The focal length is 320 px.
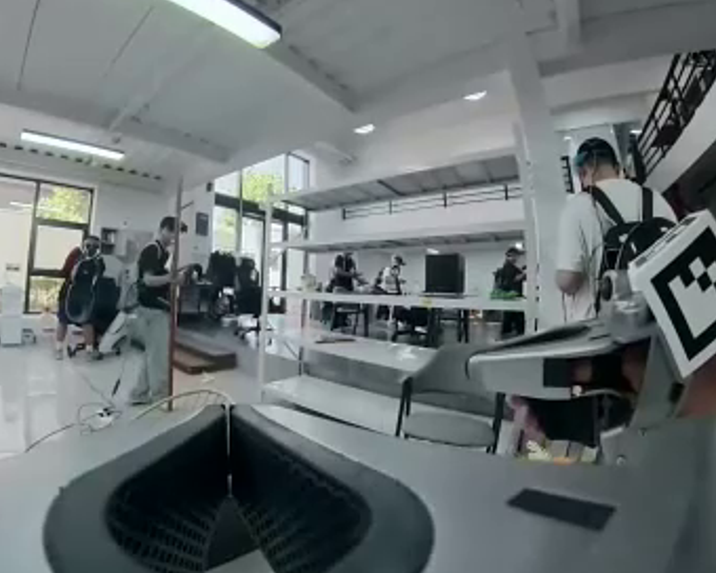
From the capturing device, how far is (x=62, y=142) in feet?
6.515

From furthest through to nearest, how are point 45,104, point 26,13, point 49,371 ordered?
point 49,371 → point 45,104 → point 26,13

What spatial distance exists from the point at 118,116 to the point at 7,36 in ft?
4.274

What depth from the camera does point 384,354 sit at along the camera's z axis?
233.8cm

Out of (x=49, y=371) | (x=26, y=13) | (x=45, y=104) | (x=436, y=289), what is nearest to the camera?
(x=26, y=13)

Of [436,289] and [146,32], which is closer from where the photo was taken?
[146,32]

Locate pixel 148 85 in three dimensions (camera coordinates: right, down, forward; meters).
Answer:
(-1.696, -1.799, 2.007)

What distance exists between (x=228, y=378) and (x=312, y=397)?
1.163m

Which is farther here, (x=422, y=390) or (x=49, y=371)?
(x=49, y=371)

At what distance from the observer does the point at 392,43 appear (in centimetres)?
208.3

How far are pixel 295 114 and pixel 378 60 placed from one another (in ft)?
3.623

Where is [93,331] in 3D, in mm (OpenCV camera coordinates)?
(-3235, 681, 3048)

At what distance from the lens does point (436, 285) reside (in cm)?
416.0

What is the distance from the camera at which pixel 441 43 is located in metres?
2.113

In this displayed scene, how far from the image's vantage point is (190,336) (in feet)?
13.939

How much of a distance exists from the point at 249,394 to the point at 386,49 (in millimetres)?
3215

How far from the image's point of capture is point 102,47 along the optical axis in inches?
55.45

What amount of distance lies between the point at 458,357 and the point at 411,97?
2038mm

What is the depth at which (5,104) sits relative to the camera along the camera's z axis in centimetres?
131.0

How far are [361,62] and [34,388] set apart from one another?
4.026 m

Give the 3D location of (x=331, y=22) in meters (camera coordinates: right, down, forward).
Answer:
(-0.036, -1.774, 1.788)

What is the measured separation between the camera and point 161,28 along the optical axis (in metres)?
1.451

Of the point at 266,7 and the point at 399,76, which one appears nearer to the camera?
the point at 266,7
